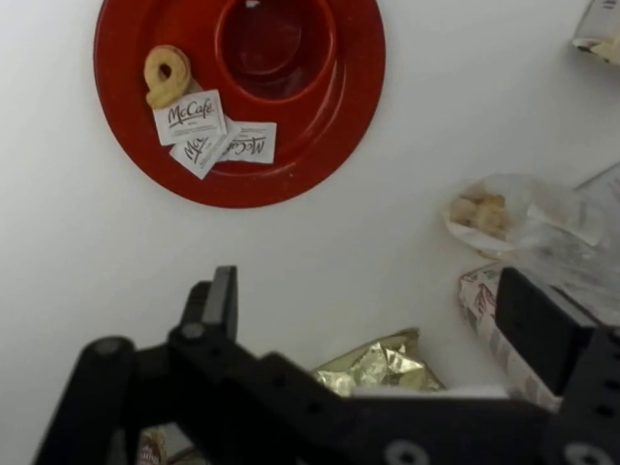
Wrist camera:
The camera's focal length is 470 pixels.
Operator: Depth check: is the mug near (276, 55) in front of point (420, 227) from the camera's point of view?
Robot: Yes.
Operator: Is point (91, 281) nearer to the point the photo was taken from than point (57, 166)?
Robot: No.
Operator: Please tell me the depth of point (9, 283) as seen from the camera. Tell me briefly.
Robot: It's roughly 19.3 inches from the lens.
Operator: What's the distance from my viewpoint to point (59, 111)? Tell me briefly.
Robot: Roughly 16.5 inches.
Operator: what is distance of point (593, 283) to the camera
Tell me briefly.
Robot: About 19.2 inches.
Operator: Say how far point (420, 227) is from the mug near (276, 55). Tell me briefly.
Robot: Around 10.1 inches.
Operator: Let me know the depth of point (301, 82). Tell me briefly.
Robot: Looks like 16.8 inches.
Operator: So how far is point (91, 281) from point (9, 283)? Tell me briefly.
Robot: About 3.3 inches apart.
